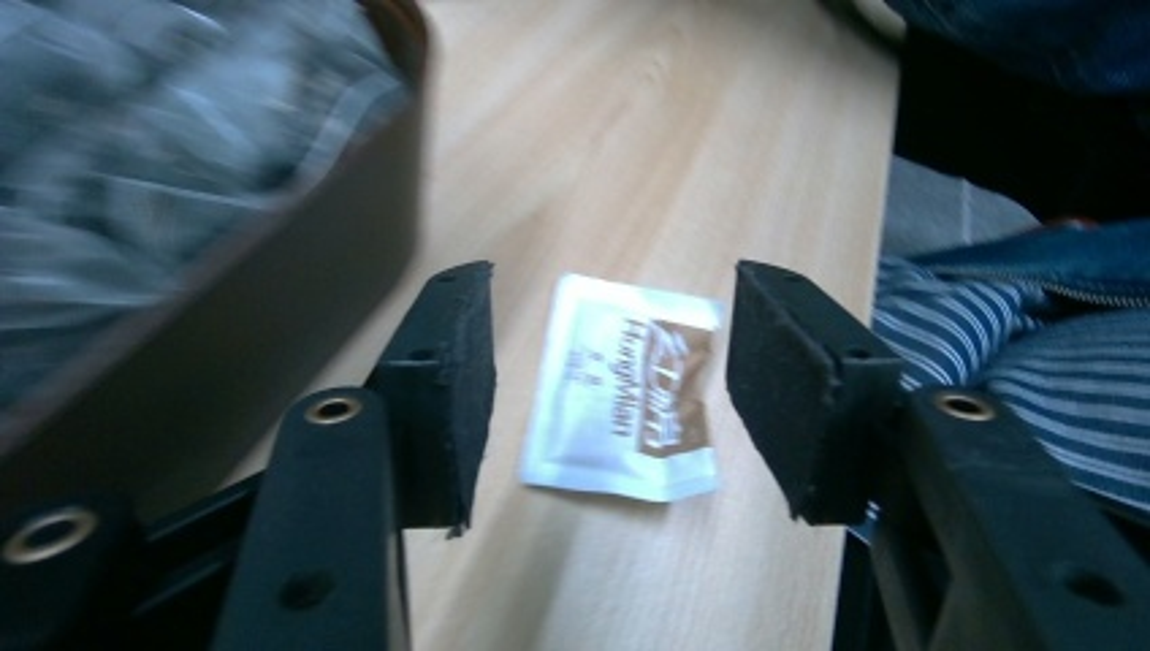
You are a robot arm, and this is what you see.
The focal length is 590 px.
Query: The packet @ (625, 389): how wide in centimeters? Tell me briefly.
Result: 4.9 centimetres, roughly.
